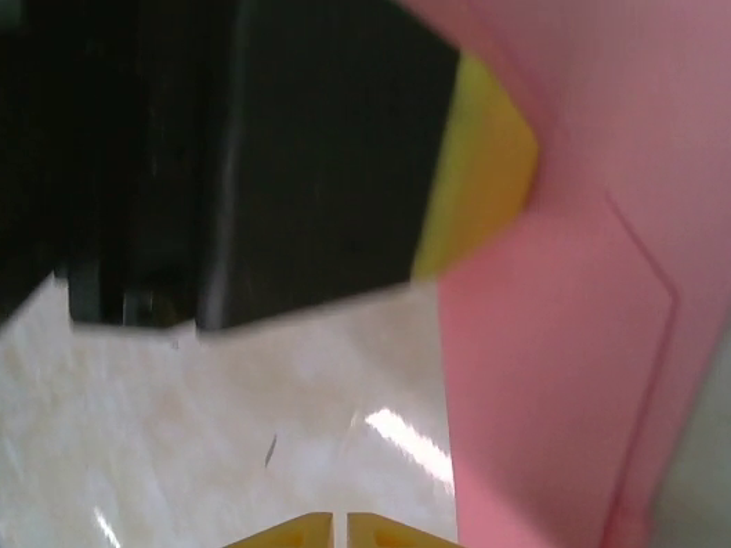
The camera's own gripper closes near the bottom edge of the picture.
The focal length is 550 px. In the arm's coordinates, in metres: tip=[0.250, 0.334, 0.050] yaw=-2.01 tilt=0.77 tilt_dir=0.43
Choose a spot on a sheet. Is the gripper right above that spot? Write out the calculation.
Sheet: at (574, 354)
Spot straight below the gripper: (445, 486)
Offset right in the image ≈ 0.029 m
Offset up in the image ≈ 0.031 m
Image right, in the arm's axes = (cos(yaw), sin(yaw)) = (cos(-2.01), sin(-2.01)) = (-0.425, -0.905)
Image up, in the arm's axes = (-sin(yaw), cos(yaw)) = (0.905, -0.425)
Move = offset right × image right + offset up × image up = 0.029 × (-0.425, -0.905) + 0.031 × (0.905, -0.425) = (0.016, -0.039) m
Target = tip + move = (0.250, 0.334) + (0.016, -0.039) = (0.266, 0.295) m
Distance to move = √(0.016² + (-0.039)²) = 0.042 m
Lined up (within 0.02 m)? 0.042 ≥ 0.02, so no
